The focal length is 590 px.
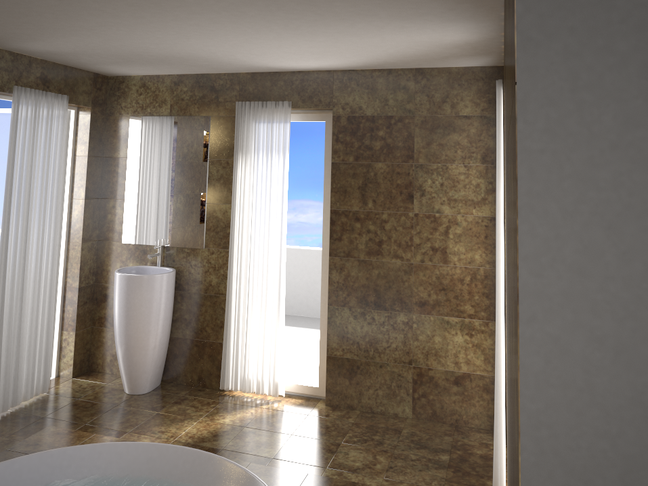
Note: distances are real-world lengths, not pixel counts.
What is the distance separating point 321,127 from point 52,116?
50.7 feet

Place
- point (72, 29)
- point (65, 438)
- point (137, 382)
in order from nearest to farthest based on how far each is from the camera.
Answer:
point (72, 29) → point (65, 438) → point (137, 382)

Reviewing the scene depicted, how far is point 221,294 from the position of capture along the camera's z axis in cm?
485

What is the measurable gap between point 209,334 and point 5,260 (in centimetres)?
161

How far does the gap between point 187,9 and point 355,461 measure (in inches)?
110

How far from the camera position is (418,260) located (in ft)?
14.3

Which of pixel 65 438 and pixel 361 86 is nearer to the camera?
pixel 65 438

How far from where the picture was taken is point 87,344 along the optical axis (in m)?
5.20

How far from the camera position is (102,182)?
508cm

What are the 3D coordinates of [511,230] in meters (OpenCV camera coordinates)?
(0.25, -0.02, 0.80)

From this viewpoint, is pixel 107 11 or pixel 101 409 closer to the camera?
pixel 107 11

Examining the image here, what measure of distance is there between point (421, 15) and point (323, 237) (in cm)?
223

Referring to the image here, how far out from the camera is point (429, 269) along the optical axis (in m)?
4.35

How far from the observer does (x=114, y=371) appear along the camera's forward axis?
5.20 metres

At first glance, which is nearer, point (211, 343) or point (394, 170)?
point (394, 170)

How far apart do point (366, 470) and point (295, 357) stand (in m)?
2.17

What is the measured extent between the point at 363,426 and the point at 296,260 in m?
3.26

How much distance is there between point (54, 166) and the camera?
4.47 metres

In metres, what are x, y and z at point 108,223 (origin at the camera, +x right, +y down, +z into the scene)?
(-1.85, -0.17, 5.10)

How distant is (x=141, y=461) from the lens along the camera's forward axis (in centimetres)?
349

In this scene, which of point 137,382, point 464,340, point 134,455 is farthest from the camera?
point 137,382

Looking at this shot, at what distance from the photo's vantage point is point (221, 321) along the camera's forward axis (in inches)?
192

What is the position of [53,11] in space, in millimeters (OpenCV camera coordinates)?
(-1402, -1176, 2843)
